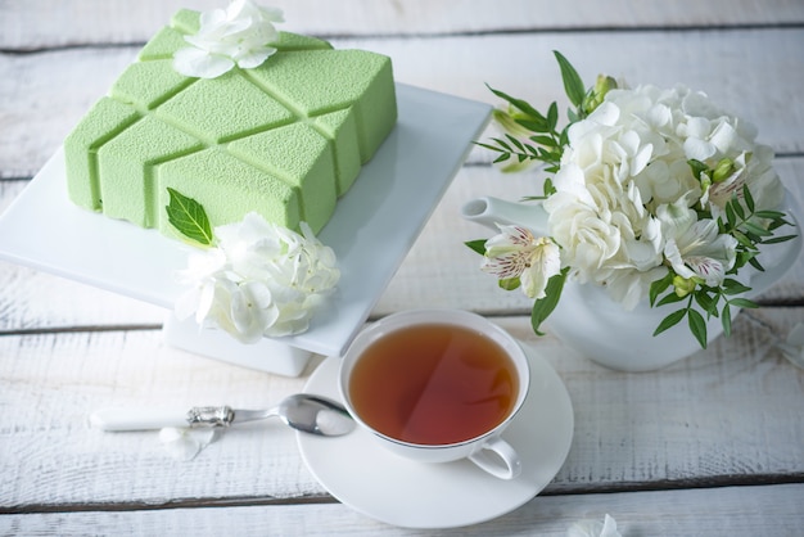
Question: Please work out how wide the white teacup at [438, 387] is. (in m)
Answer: 0.099

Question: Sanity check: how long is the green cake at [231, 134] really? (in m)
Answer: 0.191

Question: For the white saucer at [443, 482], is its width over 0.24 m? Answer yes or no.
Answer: No.

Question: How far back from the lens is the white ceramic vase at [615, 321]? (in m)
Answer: 0.953

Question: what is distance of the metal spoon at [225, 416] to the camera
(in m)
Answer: 0.966

